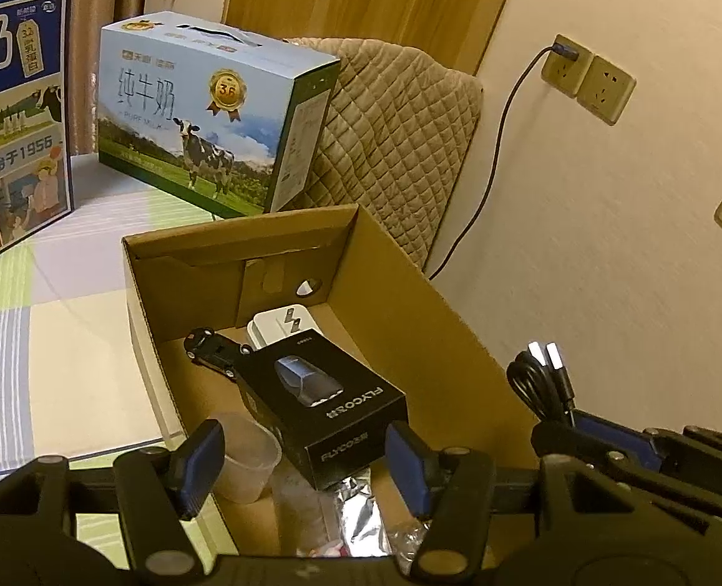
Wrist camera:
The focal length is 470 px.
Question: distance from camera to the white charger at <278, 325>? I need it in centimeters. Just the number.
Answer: 41.4

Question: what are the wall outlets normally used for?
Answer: Supplying power to plugged-in devices

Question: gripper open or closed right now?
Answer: Open

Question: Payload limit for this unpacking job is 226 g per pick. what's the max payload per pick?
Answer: 226 g

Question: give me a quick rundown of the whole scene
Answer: An open cardboard box holds a black FLYCO box, a small black toy car, a white plug adapter, a clear plastic cup and some shiny packaging. Behind it are a checked tablecloth, a milk carton box with a cow on it and a chair with a quilted cover. A cable runs from an outlet on the wall at right.

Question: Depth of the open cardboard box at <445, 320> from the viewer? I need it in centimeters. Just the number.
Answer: 35.5

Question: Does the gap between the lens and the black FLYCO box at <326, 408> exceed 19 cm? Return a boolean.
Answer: True

